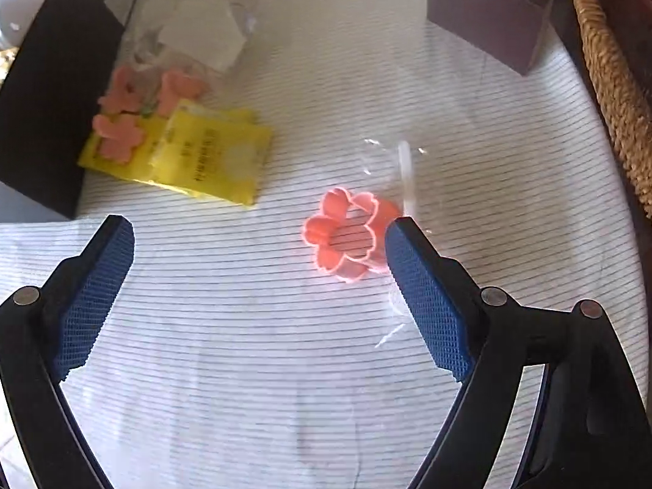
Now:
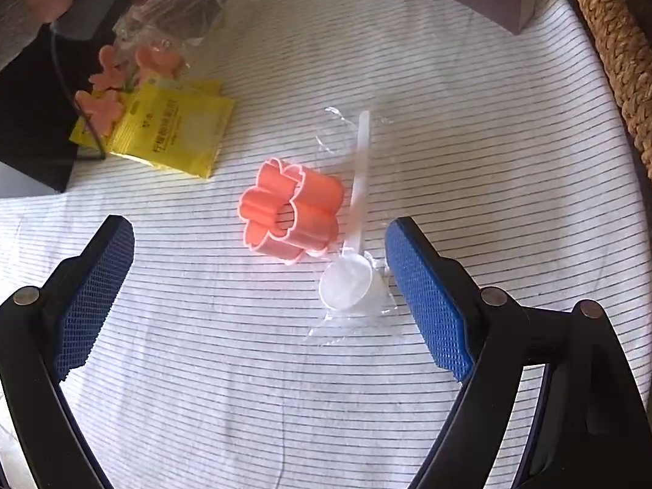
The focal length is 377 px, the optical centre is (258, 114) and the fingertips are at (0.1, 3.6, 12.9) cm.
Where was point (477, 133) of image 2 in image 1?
[498, 160]
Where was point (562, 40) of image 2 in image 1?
[561, 81]
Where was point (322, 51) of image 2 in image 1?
[353, 85]
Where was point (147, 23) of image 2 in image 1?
[169, 47]
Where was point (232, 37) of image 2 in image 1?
[258, 66]
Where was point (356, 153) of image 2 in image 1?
[401, 179]
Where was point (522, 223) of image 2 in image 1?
[539, 233]
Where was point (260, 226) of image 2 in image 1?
[330, 251]
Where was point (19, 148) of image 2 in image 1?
[16, 169]
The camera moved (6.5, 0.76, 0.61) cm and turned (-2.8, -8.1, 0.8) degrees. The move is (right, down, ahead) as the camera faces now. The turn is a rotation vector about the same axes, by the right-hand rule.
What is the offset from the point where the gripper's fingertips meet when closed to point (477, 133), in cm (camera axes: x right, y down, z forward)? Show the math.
Match in image 1: (498, 160)
Lens distortion: too large to triangulate
Depth ≈ 17.4 cm
Right of the camera ≈ 11.5 cm
Down from the camera ≈ 1.0 cm
From the fingertips = (right, down, depth) − fingertips = (11.5, 1.0, 17.4) − (0.1, 3.6, 12.9) = (11.4, -2.6, 4.5) cm
Between the fingers? no
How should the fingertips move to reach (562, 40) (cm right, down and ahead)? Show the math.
Match in image 1: (561, 81)
Lens distortion: too large to triangulate
Depth ≈ 16.2 cm
Right of the camera ≈ 17.6 cm
Down from the camera ≈ -4.3 cm
From the fingertips = (right, down, depth) − fingertips = (17.6, -4.3, 16.2) − (0.1, 3.6, 12.9) = (17.5, -7.9, 3.3) cm
Between the fingers? no
